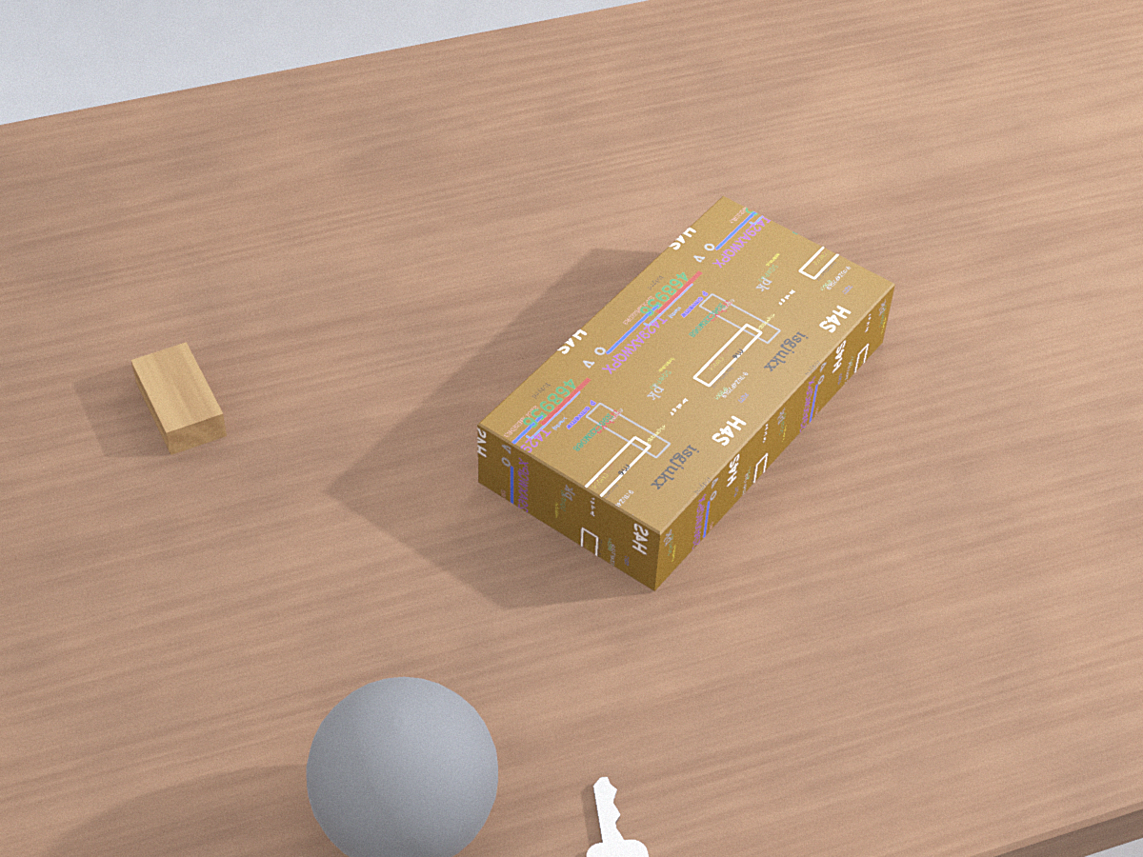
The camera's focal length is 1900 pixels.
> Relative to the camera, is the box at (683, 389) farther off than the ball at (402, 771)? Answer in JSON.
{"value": true}
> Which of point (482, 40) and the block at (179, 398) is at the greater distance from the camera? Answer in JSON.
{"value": "point (482, 40)"}
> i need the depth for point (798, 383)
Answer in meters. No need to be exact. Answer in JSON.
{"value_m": 0.78}
